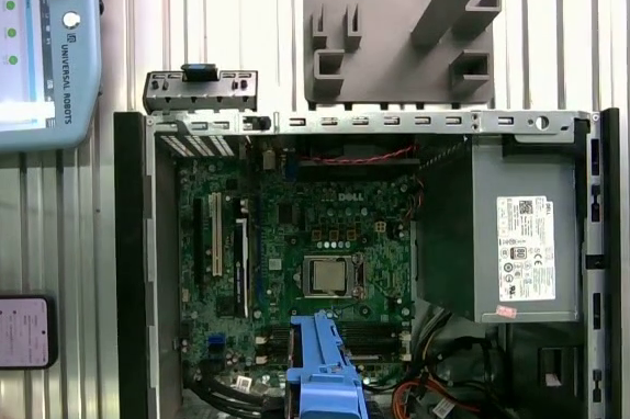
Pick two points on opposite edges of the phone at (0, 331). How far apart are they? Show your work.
Physical size ~ 7.7 cm
Opposite edges: (0, 297), (1, 369)
Size in pixels = sqrt((1 - 0)**2 + (369 - 297)**2) = 72 px
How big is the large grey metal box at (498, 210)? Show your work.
Physical size ~ 13.6 cm
Opposite edges: (498, 137), (498, 320)
Size in pixels = 320 - 137 = 183 px
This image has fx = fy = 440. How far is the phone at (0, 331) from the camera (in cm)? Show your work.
Depth = focal length * physical size / size in pixels = 440 * 7.7 / 72 = 47.1 cm
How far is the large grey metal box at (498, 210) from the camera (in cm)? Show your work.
Depth = focal length * physical size / size in pixels = 440 * 13.6 / 183 = 32.7 cm
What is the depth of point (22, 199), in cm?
46.9
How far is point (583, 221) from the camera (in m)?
0.32
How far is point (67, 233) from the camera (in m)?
0.47
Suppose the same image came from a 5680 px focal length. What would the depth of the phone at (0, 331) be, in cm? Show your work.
Depth = focal length * physical size / size in pixels = 5680 * 7.7 / 72 = 607.4 cm
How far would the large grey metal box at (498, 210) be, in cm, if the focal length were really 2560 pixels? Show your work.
Depth = focal length * physical size / size in pixels = 2560 * 13.6 / 183 = 190.3 cm
